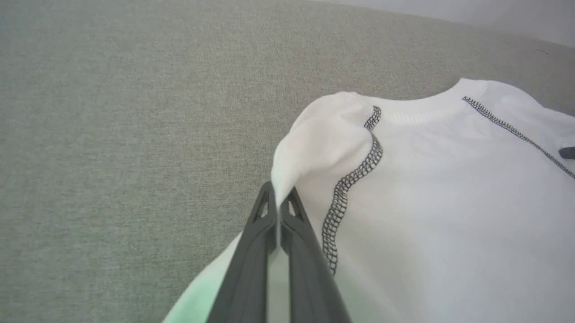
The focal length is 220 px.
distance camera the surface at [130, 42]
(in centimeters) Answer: 17.6 cm.
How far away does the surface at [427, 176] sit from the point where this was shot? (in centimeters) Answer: 15.7 cm.
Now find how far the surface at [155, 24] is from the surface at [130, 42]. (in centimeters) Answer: It's about 2.8 cm.
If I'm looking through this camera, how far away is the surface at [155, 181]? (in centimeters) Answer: I'd say 13.4 cm.
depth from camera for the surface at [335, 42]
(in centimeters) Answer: Estimated at 21.6 cm.
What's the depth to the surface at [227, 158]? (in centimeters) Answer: The camera is 14.8 cm from the surface at [227, 158].
